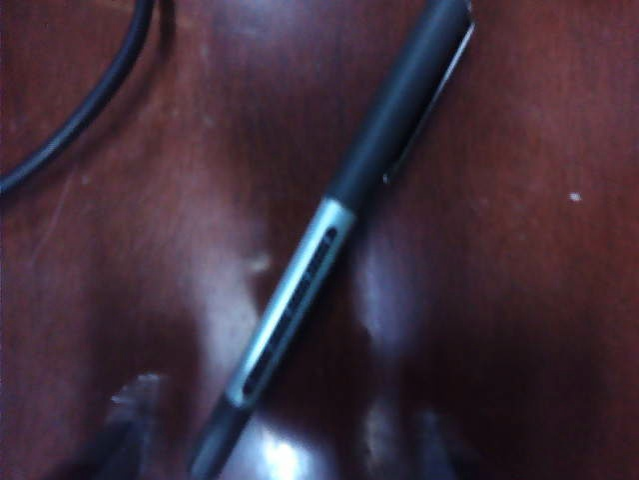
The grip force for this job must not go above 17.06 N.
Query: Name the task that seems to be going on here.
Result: Probably picking up a pen
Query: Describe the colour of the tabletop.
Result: Reddish brown
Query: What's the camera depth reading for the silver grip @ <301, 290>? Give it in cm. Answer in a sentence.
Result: The picture puts the silver grip @ <301, 290> at a depth of 10.7 cm.
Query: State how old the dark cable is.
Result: Can't tell from the photo
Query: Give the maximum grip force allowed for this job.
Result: The maximum grip force allowed is 17.06 N.
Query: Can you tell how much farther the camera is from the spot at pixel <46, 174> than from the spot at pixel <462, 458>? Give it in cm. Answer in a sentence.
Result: The difference in camera distance, the spot at pixel <46, 174> minus the spot at pixel <462, 458>, is 3.7 cm.
